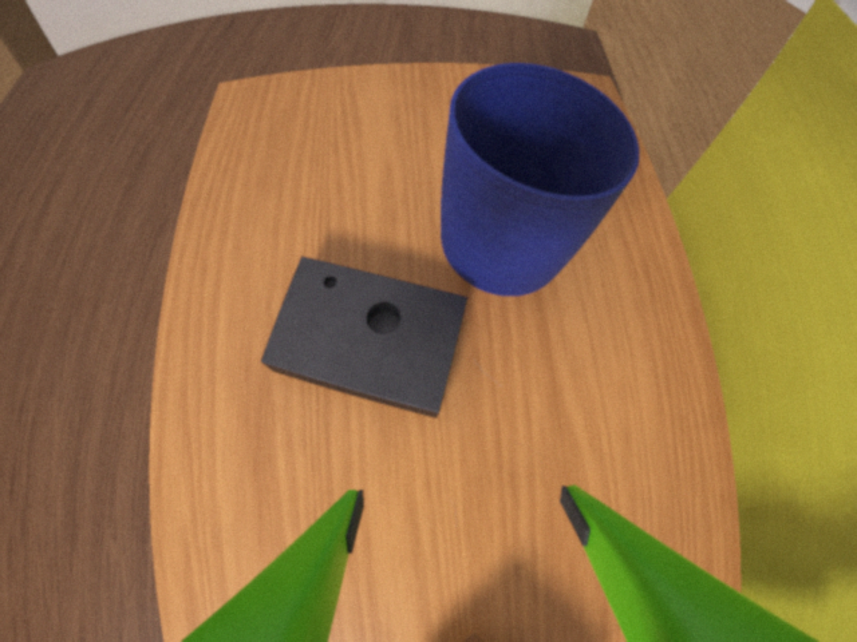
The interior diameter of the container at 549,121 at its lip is 3.8 inches.
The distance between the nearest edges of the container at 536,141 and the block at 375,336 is 0.7 inches.
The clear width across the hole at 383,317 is 0.8 inches.
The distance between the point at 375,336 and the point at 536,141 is 6.7 inches.
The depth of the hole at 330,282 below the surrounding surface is 0.3 inches.
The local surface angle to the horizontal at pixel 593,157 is 89 deg.
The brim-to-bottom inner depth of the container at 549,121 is 4.5 inches.
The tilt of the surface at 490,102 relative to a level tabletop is 90 deg.
